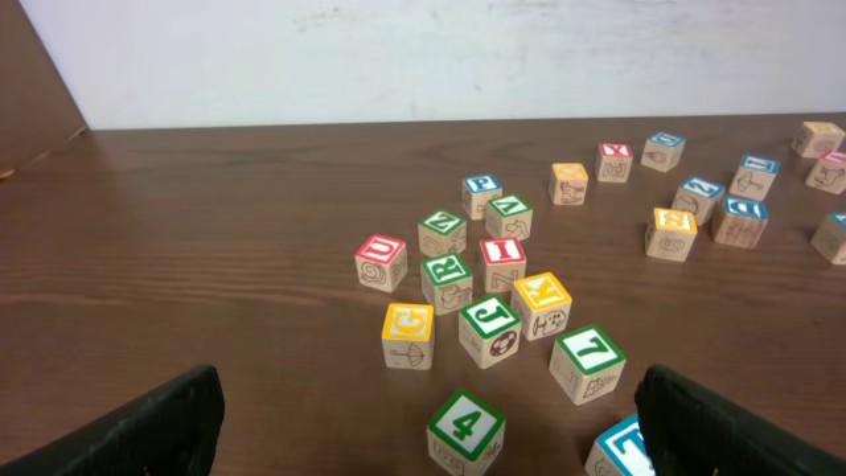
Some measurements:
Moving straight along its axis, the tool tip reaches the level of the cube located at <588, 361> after 11.8 cm.
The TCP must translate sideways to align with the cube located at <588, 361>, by 9.3 cm right.
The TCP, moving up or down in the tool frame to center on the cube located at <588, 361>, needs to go 9.8 cm down.
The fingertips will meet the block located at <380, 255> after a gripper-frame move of 3.5 cm left, 8.3 cm down and 21.6 cm forward.
